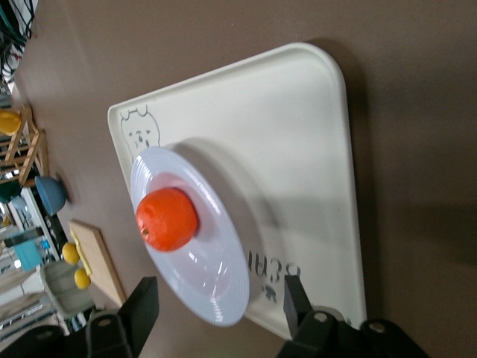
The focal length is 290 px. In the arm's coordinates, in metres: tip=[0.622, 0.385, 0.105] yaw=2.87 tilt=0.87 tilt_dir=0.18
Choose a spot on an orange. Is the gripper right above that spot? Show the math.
Orange: at (168, 218)
Where the gripper would land: (317, 217)
Gap right in the image ≈ -0.157 m
Gap up in the image ≈ -0.053 m
Image right, in the arm's axes = (cos(yaw), sin(yaw)) = (cos(2.87), sin(2.87)) = (-0.963, 0.268)
Image up, in the arm's axes = (-sin(yaw), cos(yaw)) = (-0.268, -0.963)
Move = gap right × image right + gap up × image up = -0.157 × (-0.963, 0.268) + (-0.053) × (-0.268, -0.963) = (0.165, 0.009) m
New position = tip + move = (0.622, 0.385) + (0.165, 0.009) = (0.787, 0.394) m
Length of the move = √(0.165² + 0.009²) = 0.165 m
Lined up (within 0.02 m)? 0.165 ≥ 0.02, so no
